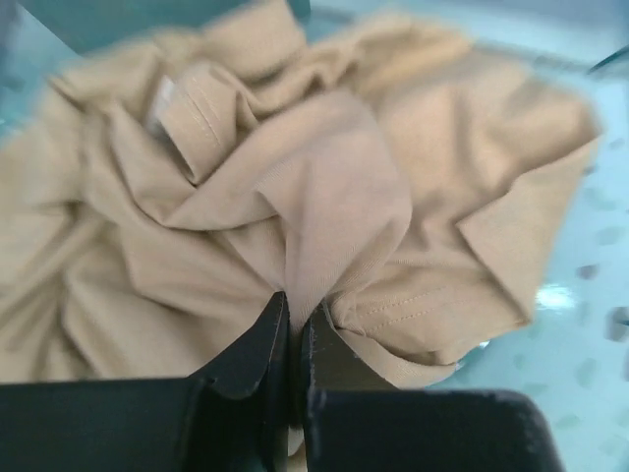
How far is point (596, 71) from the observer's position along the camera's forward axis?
0.706 ft

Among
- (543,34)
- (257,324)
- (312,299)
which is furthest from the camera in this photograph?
(543,34)

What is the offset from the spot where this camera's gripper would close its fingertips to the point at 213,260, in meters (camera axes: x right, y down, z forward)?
(-0.036, -0.016, 0.010)

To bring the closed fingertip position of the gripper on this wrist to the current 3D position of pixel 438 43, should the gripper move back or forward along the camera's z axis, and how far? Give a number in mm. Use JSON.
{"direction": "forward", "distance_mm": 28}

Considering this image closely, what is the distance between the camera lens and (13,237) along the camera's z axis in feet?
0.540

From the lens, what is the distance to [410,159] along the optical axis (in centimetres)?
16.2

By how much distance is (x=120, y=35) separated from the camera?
19.0 cm

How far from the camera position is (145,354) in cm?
15.8

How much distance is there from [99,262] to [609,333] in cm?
27.0

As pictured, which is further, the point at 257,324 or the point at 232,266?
the point at 232,266

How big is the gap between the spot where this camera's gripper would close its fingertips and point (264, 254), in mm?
23

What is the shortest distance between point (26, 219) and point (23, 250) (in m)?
0.013

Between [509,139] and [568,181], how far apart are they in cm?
3.0

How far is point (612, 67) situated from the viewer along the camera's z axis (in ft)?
0.705

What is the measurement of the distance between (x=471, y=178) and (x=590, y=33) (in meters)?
0.132

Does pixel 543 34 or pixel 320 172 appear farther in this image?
pixel 543 34

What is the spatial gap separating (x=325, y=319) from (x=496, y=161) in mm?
107

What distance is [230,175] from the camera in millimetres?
150

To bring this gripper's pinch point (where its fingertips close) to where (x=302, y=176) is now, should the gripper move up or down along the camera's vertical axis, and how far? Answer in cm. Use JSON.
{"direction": "up", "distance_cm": 4.7}

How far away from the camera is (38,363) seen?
0.170m

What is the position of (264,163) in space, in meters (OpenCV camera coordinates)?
(-0.022, -0.029, 0.149)

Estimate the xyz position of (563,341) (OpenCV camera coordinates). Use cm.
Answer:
(13.7, 5.8, 21.4)

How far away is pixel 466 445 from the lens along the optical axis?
1.19 inches

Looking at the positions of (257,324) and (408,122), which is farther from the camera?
(408,122)

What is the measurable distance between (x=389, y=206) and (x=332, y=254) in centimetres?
2.7

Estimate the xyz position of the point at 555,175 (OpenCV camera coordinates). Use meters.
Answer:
(0.099, -0.027, 0.160)

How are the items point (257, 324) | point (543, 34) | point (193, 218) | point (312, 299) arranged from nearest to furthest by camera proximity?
1. point (257, 324)
2. point (312, 299)
3. point (193, 218)
4. point (543, 34)
